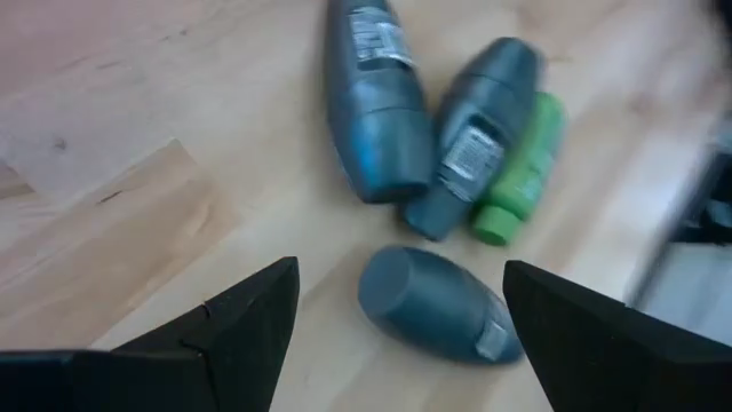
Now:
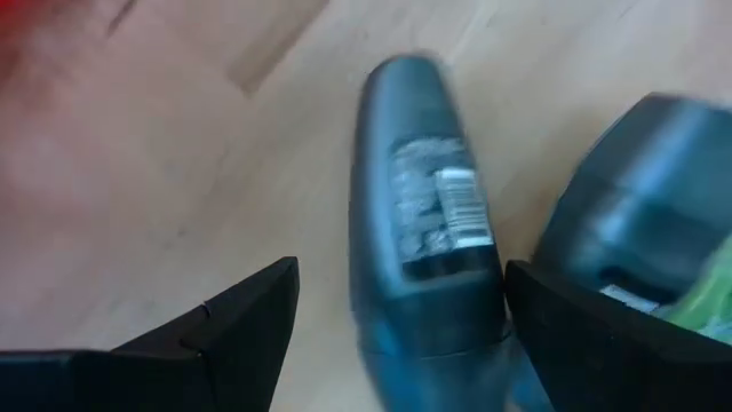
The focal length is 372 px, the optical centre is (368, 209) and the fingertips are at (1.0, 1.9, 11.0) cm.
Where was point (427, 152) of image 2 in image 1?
[372, 13]
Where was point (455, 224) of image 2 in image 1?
[389, 48]
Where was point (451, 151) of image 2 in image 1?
[386, 16]
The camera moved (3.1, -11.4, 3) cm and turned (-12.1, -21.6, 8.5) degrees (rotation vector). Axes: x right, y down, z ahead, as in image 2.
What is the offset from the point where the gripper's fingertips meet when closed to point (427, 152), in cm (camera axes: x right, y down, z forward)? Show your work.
In image 1: (372, 13)
Lens distortion: small
Corrected for the turn = (372, 13) rotated by (12.1, 21.6, -8.5) degrees = (488, -131)
Disparity in y = -131 - 152 = -283 px
Pixels from centre = -131 - 209 = -340 px
Depth = (focal length × move down - pixels from centre × move ahead) / disparity = (372 × (-11.4) - (-340) × 3) / (-283) = (-4240.8 - (-1020)) / (-283) = -3220.8 / (-283) = 11.4 cm
Right of the camera = (x - centre x) × depth / focal length = (427 - 368) × 11.4 / 372 = 1.8 cm
Down from the camera = (y - centre y) × depth / focal length = (152 - 209) × 11.4 / 372 = -1.7 cm
From the fingertips = (right, down, depth) - fingertips = (1.8, -1.7, 11.4) - (1.0, 1.9, 11.0) = (0.8, -3.6, 0.4) cm
Would closing now pinch that exact spot? no
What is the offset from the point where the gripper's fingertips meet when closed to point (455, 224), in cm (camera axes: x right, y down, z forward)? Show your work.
In image 1: (389, 48)
Lens distortion: small
Corrected for the turn = (389, 48) rotated by (12.1, 21.6, -8.5) degrees = (516, -92)
Disparity in y = -92 - 224 = -316 px
Pixels from centre = -92 - 209 = -301 px
Depth = (focal length × move down - pixels from centre × move ahead) / disparity = (372 × (-11.4) - (-301) × 3) / (-316) = (-4240.8 - (-903)) / (-316) = -3337.8 / (-316) = 10.6 cm
Right of the camera = (x - centre x) × depth / focal length = (455 - 368) × 10.6 / 372 = 2.5 cm
Down from the camera = (y - centre y) × depth / focal length = (224 - 209) × 10.6 / 372 = 0.4 cm
From the fingertips = (right, down, depth) - fingertips = (2.5, 0.4, 10.6) - (1.0, 1.9, 11.0) = (1.5, -1.5, -0.4) cm
Would closing now pinch that exact spot? maybe
